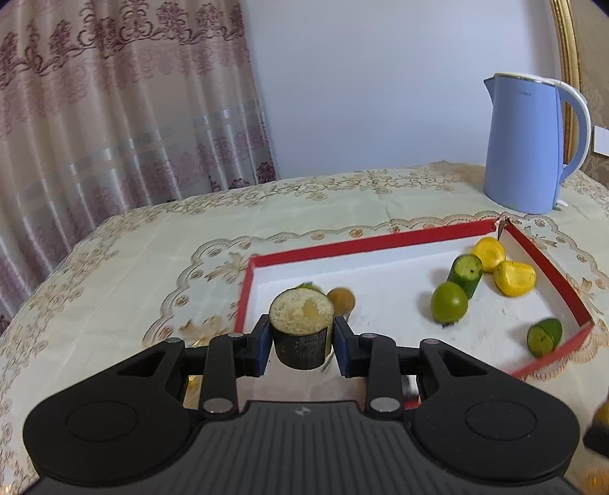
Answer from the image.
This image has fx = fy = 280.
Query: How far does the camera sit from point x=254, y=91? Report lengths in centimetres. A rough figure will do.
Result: Roughly 113 cm.
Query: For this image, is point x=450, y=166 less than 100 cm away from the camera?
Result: Yes.
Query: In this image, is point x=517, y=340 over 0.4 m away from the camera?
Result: No.
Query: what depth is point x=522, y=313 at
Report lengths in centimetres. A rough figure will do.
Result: Roughly 21 cm.
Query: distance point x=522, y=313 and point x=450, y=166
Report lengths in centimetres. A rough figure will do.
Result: Roughly 45 cm.
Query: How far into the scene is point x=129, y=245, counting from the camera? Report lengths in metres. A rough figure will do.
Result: Roughly 0.48 m.
